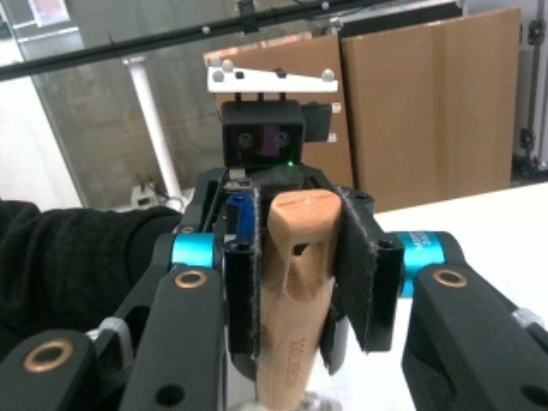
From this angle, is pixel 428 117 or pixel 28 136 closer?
pixel 428 117

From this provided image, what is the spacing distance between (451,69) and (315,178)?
1766mm

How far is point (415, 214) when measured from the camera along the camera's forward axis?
1.868ft

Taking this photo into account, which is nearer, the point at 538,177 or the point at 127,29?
the point at 538,177

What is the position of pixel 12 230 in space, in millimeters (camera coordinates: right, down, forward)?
(-231, 22, 318)

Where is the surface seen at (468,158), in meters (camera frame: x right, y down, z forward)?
(0.940, -0.229, 1.839)

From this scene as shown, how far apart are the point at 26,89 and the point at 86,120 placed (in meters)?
0.35

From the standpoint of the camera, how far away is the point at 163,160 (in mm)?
2072

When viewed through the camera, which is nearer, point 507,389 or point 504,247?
point 507,389

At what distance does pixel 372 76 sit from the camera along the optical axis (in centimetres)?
164.1

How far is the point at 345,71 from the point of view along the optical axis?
1697mm

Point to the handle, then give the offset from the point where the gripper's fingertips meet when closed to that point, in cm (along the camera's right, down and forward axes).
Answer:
[305,257], offset (0.4, 0.7, -1.7)

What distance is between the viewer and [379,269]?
0.252ft

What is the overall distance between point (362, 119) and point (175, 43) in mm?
953

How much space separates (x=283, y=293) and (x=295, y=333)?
0.02 m

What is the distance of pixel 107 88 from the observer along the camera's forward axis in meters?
2.17

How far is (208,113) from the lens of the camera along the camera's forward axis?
7.352 ft

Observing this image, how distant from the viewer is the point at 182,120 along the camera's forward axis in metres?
2.23
